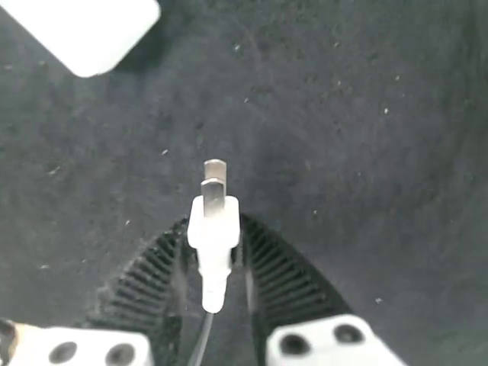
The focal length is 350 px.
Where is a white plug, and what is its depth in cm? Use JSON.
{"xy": [214, 226], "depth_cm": 12.0}
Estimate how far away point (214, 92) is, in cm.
12.3
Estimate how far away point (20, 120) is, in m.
0.123
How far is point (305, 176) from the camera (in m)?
0.138
